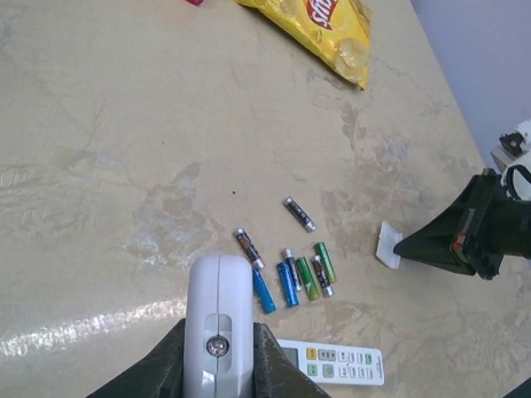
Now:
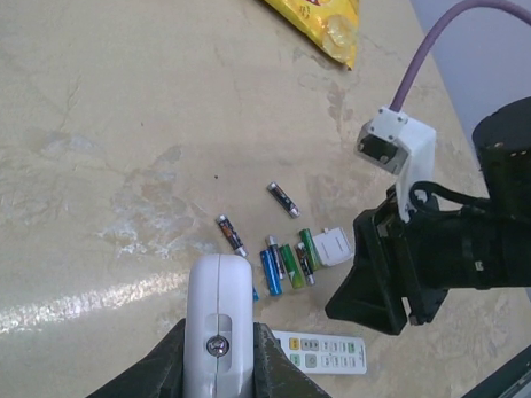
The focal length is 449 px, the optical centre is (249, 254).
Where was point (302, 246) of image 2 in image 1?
[318, 258]
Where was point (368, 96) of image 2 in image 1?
[381, 115]
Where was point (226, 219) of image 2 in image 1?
[244, 232]
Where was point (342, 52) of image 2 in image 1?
[354, 73]
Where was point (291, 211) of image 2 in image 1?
[307, 225]
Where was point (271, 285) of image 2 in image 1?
[288, 296]
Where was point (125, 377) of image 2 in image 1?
on the gripper
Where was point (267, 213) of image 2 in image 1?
[284, 227]
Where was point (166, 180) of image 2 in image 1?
[186, 195]
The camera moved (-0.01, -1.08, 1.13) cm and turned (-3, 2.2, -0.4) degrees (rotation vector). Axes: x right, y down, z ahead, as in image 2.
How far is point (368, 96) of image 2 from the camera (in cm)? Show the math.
Same point in image 1: (381, 115)
Lens distortion: small
With the camera's turn undone = (381, 115) rotated by (3, -2.2, 0.4) degrees = (366, 91)
Parallax in y = 91 − 96 = -5 px, too small to triangulate
Depth by eye ≈ 59.5 cm
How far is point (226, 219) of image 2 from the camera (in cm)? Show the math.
Same point in image 1: (244, 232)
Lens distortion: small
With the camera's turn undone = (244, 232) rotated by (3, -2.2, 0.4) degrees = (227, 208)
Parallax in y = 208 − 219 = -11 px
Pixels from centre = 208 − 254 = -46 px
Depth = (focal length × move down − pixels from centre × move ahead) / parallax = (449 × (-1.08) − (-46) × 1.13) / (-11) = (-484.92 − (-51.98)) / (-11) = -432.94 / (-11) = 39.4 cm
